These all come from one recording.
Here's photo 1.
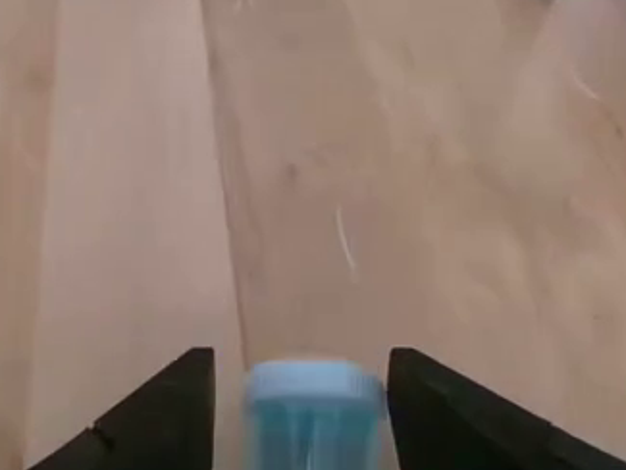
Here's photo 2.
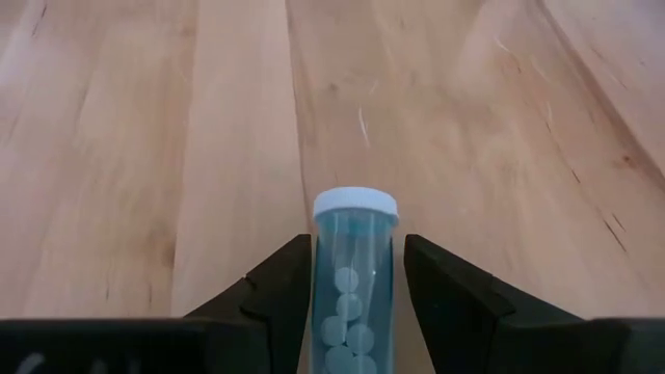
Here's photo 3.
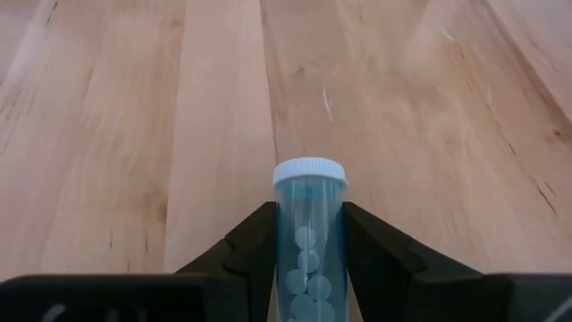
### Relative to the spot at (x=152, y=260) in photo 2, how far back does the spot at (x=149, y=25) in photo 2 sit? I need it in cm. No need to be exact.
6

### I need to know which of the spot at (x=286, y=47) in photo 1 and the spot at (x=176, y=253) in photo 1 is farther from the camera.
spot at (x=286, y=47) in photo 1

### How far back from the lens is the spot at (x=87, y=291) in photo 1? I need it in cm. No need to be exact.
14

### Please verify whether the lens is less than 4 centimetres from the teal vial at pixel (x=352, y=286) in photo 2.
No.

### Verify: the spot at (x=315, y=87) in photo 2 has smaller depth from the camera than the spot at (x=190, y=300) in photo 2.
No.

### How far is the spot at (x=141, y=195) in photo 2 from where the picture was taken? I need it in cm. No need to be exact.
13

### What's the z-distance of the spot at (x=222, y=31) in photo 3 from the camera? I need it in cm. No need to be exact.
17

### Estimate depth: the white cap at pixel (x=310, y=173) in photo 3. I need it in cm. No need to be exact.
10

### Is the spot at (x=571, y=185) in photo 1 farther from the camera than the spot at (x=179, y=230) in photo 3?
Yes.

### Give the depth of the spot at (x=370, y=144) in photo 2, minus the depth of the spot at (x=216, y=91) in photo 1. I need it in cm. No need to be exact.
-4

